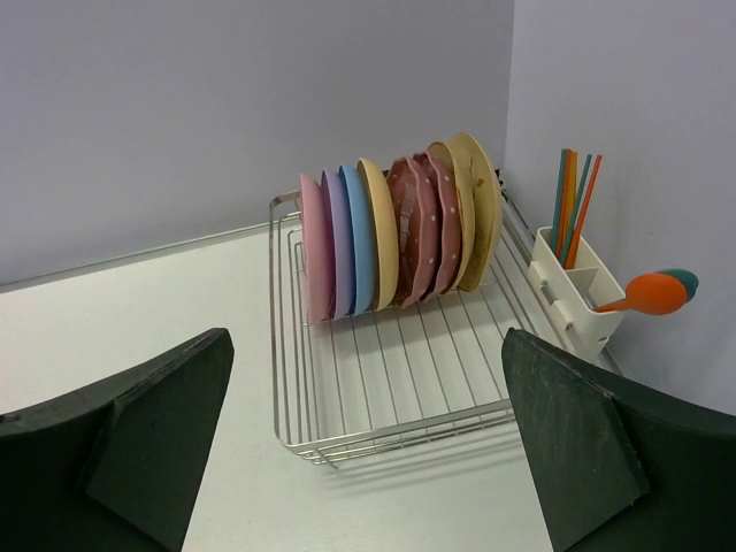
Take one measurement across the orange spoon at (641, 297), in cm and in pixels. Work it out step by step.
Physical size ≈ 3.1 cm
Edge pixels: (641, 275), (641, 312)
Apparent size = 312 - 275 = 37 px
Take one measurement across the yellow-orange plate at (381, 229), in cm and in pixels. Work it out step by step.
Physical size ≈ 17.0 cm
Edge pixels: (374, 163), (388, 305)
Apparent size = √((388 - 374)² + (305 - 163)²) = 143 px
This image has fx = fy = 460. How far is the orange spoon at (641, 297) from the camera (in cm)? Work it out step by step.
Distance = focal length × physical size / apparent size = 460 × 3.1 / 37 = 38.5 cm
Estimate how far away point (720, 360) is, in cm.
39.3
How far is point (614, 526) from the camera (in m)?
0.08
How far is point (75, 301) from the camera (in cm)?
76.0
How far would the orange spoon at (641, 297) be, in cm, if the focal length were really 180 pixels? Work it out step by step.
Distance = focal length × physical size / apparent size = 180 × 3.1 / 37 = 15.1 cm
